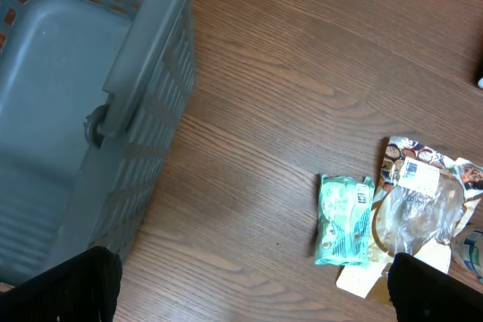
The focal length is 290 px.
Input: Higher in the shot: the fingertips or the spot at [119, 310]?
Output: the fingertips
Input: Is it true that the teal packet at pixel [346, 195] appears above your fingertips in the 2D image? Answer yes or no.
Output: yes
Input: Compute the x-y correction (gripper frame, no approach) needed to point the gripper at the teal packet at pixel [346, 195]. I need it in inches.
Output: 5.0 in right / 5.5 in down
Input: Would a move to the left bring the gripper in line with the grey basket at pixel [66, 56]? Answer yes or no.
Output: yes
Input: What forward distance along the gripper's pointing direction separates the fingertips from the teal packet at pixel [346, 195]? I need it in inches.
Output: roughly 10.2 in
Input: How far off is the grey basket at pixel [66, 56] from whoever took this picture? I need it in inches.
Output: roughly 15.0 in
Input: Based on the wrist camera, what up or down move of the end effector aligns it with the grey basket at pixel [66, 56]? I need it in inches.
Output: 1.2 in up
